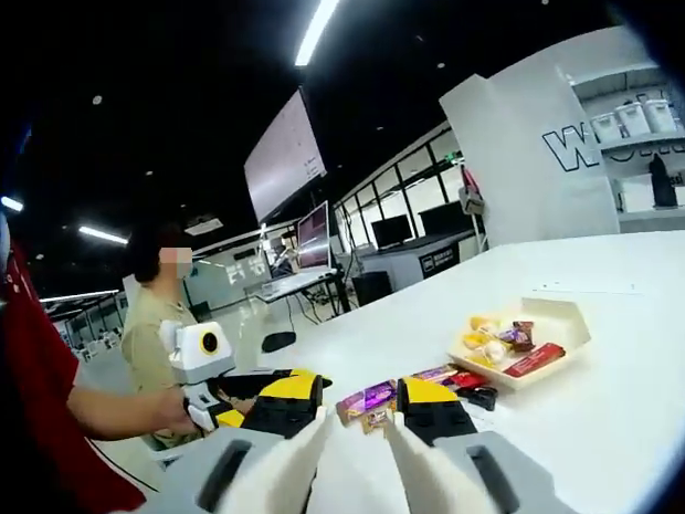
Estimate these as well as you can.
Depth check: which is nearer the camera, the surface at (339, 467) or the surface at (290, 85)? Format: JSON Answer: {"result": "surface at (339, 467)"}
depth from camera for the surface at (431, 164)
[feet] Format: JSON Answer: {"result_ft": 11.9}
distance the surface at (339, 467) and the surface at (290, 85)
[feet] Format: JSON Answer: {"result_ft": 8.5}
The surface at (434, 129) is how far from the camera, in feet? Format: JSON Answer: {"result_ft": 10.9}
How far away does the surface at (485, 228) sit from the point where this was shot, in feet? Format: JSON Answer: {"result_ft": 7.9}
Work out how far the surface at (346, 383) is from the camera's viewpoint. [feet] Format: JSON Answer: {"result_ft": 1.1}
What's the depth of the surface at (453, 107) in this frame, in feet? Format: JSON Answer: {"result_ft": 7.4}
